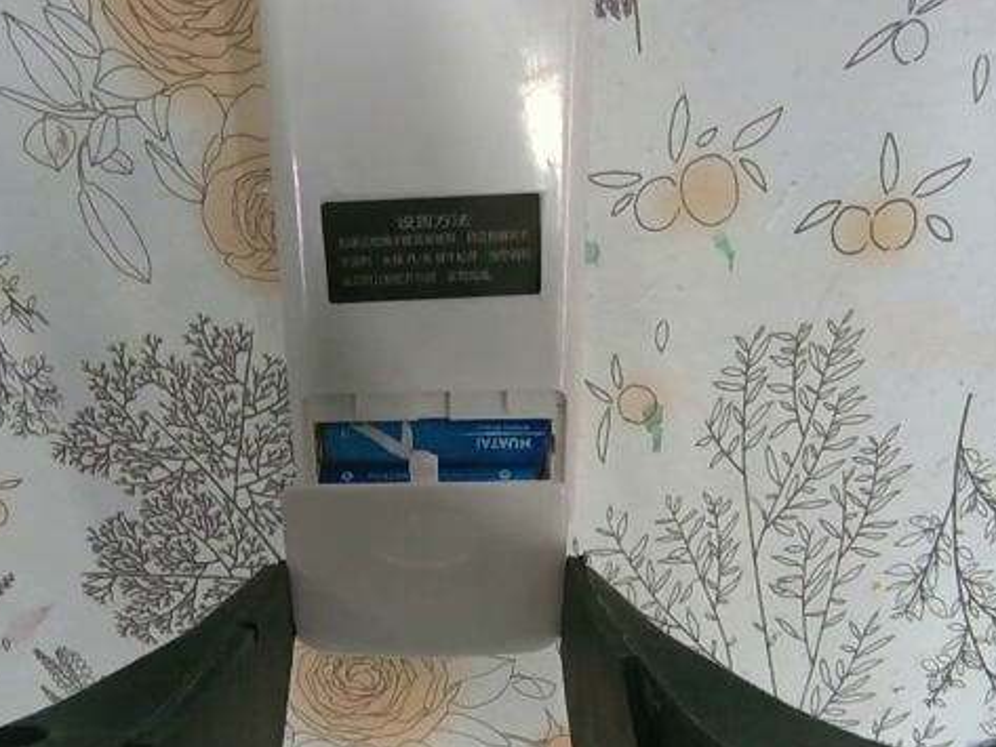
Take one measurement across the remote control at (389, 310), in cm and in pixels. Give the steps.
True span ≈ 4.9 cm
Edges: (285, 310), (565, 310)
Span in pixels = 565 - 285 = 280 px
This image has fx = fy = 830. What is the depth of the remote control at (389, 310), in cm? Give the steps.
Distance from the camera = focal length · true span / span in pixels = 830 · 4.9 / 280 = 14.5 cm
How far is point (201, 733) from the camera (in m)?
0.076
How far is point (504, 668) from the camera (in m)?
0.193
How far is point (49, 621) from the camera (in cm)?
18.8
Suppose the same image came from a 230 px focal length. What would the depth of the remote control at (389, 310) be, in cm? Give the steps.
Distance from the camera = focal length · true span / span in pixels = 230 · 4.9 / 280 = 4.0 cm
